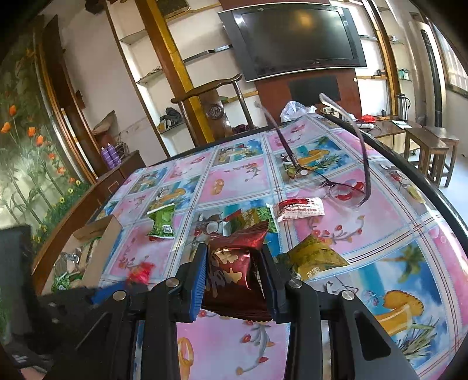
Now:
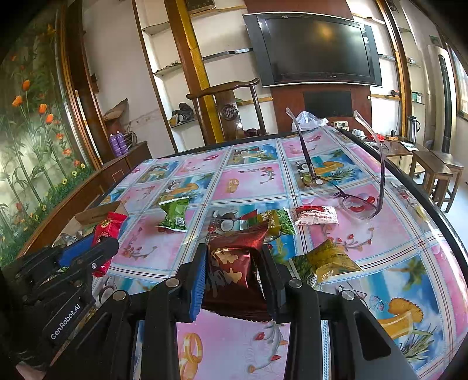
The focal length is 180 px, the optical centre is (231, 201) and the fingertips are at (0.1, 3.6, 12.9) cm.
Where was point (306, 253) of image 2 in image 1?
[289, 250]
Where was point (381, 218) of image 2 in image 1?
[371, 204]
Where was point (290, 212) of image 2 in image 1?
[273, 208]
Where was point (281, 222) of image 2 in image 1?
[261, 220]
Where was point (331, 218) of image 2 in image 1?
[316, 210]
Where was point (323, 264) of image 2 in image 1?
[305, 261]
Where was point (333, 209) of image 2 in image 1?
[318, 200]
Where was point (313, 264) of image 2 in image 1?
[294, 262]
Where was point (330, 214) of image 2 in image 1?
[315, 206]
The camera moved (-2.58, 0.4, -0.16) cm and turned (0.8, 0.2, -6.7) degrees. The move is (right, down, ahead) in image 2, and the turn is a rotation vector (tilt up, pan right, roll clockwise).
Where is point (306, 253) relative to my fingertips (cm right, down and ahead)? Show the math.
Match in image 1: (289, 250)
Lens distortion: too large to triangulate
Depth by eye ≈ 18.2 cm
Right of the camera ≈ 8.3 cm
Down from the camera ≈ 5.7 cm
Offset = (right, down, depth) - fingertips = (8.3, 5.7, 18.2) - (0.1, 3.6, 12.9) = (8.2, 2.1, 5.3) cm
Between the fingers? no
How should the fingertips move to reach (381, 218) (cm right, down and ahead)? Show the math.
Match in image 1: (371, 204)
Lens distortion: too large to triangulate
Depth by eye ≈ 17.2 cm
Right of the camera ≈ 19.5 cm
Down from the camera ≈ 2.2 cm
Offset = (right, down, depth) - fingertips = (19.5, 2.2, 17.2) - (0.1, 3.6, 12.9) = (19.4, -1.4, 4.3) cm
Between the fingers? no
